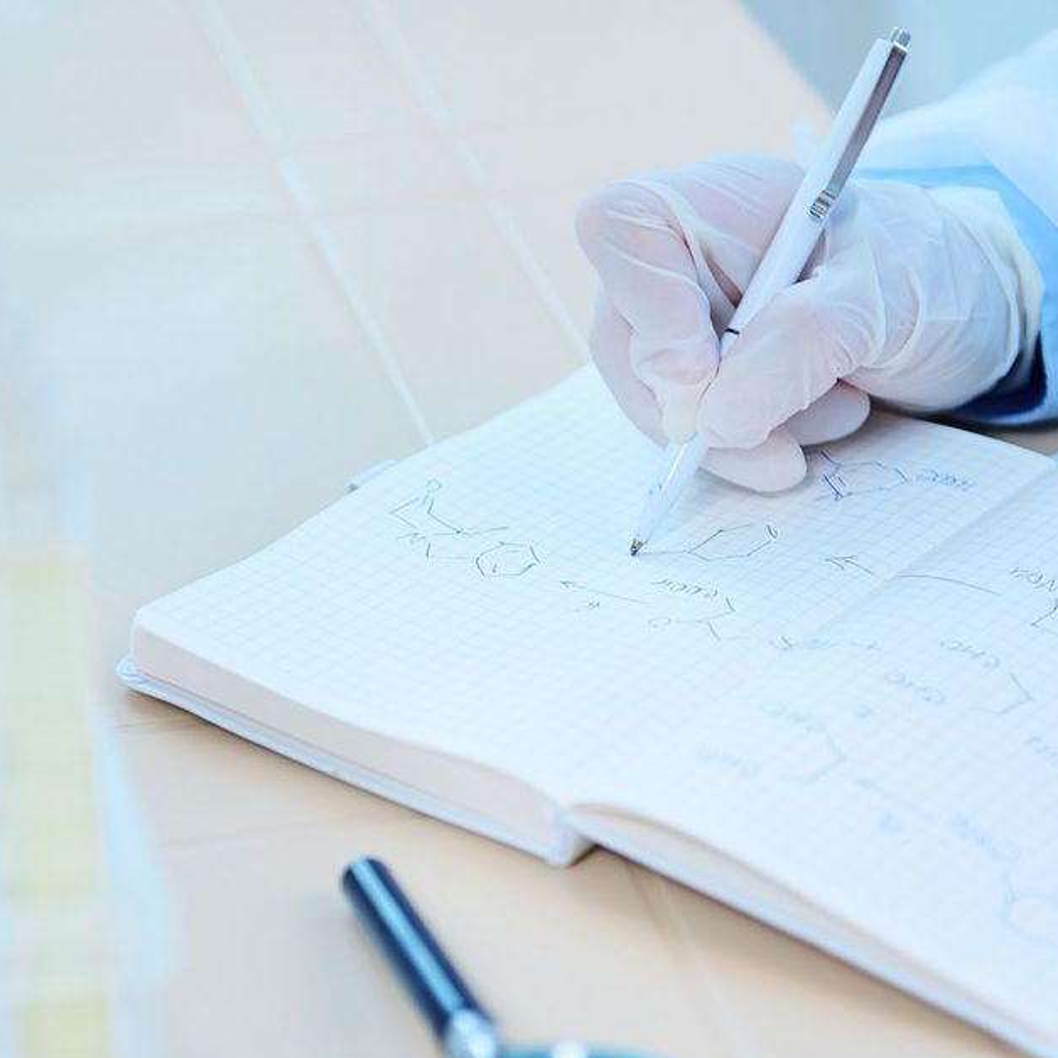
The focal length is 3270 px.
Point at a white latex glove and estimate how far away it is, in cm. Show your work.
Position in the image: (822, 331)
Edges: (596, 314), (1036, 302)
Span in the image = √((1036 − 596)² + (314 − 302)²) = 440 px
Actual span ≈ 10.6 cm
Depth = focal length × actual span / span in the image = 3270 × 10.6 / 440 = 78.8 cm
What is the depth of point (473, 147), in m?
0.955
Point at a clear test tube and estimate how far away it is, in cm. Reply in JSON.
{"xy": [27, 689], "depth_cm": 53.6}
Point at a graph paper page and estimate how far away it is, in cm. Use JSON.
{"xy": [1052, 738], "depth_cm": 68.1}
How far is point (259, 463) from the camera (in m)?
0.796
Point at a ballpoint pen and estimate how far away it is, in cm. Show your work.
Position in the image: (790, 245)
Edges: (631, 554), (900, 31)
Span in the image = √((900 − 631)² + (554 − 31)²) = 588 px
Actual span ≈ 13.8 cm
Depth = focal length × actual span / span in the image = 3270 × 13.8 / 588 = 76.7 cm
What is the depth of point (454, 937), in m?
0.645
